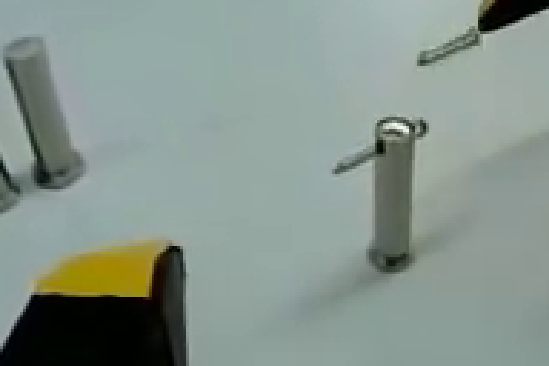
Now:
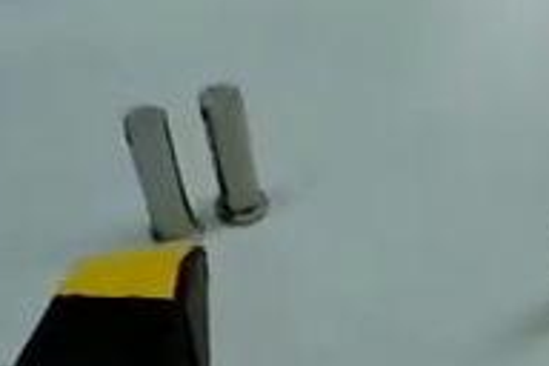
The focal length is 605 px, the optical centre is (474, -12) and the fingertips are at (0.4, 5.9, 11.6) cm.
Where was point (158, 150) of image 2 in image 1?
out of view
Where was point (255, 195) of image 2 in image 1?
[69, 157]
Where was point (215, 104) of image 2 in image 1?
[19, 60]
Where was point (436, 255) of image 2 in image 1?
[242, 216]
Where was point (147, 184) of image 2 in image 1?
out of view
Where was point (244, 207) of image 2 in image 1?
[58, 169]
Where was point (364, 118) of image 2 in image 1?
[188, 82]
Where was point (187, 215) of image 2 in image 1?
[3, 178]
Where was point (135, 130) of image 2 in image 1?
out of view
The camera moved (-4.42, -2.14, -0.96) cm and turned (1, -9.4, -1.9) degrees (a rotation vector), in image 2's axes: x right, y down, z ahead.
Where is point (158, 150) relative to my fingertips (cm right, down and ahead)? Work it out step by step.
In image 1: out of view, so can't triangulate
Estimated depth ≈ 21.4 cm
Right of the camera ≈ -12.8 cm
Down from the camera ≈ 6.5 cm
Offset = (right, down, depth) − fingertips = (-12.8, 6.5, 21.4) − (0.4, 5.9, 11.6) = (-13.2, 0.6, 9.8) cm
Between the fingers? no
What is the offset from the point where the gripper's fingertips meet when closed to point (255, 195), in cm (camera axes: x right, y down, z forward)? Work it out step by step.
In image 1: (69, 157)
Lens distortion: too large to triangulate
Estimated depth ≈ 25.3 cm
Right of the camera ≈ -10.0 cm
Down from the camera ≈ 9.5 cm
Offset = (right, down, depth) − fingertips = (-10.0, 9.5, 25.3) − (0.4, 5.9, 11.6) = (-10.4, 3.6, 13.7) cm
Between the fingers? no
